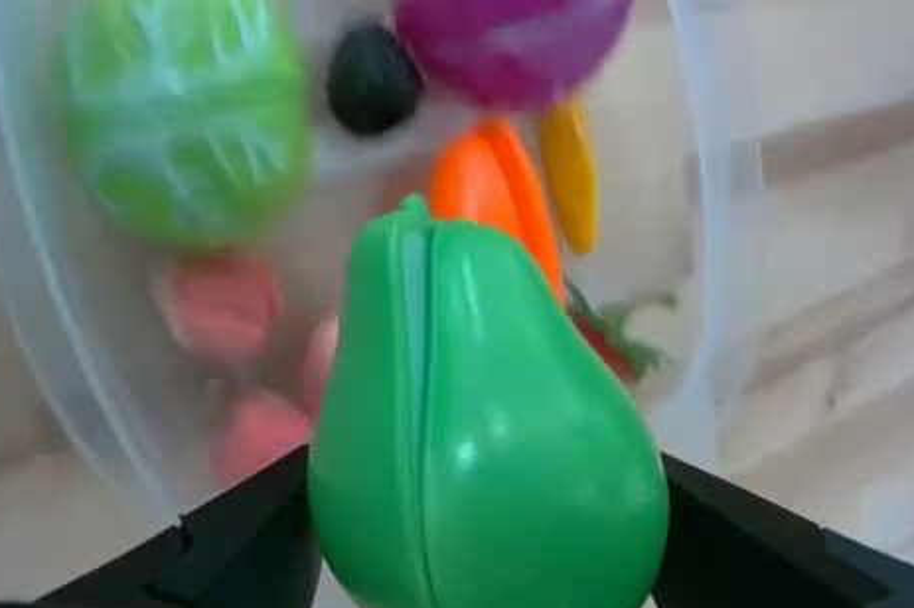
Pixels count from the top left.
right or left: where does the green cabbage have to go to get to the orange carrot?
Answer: Right.
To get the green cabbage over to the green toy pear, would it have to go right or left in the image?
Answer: Right.
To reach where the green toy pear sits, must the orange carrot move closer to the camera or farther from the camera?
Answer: Closer.
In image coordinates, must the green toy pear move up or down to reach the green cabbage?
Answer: Up.
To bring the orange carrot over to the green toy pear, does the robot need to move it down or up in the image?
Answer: Down.
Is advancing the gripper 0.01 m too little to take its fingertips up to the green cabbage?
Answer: Yes.
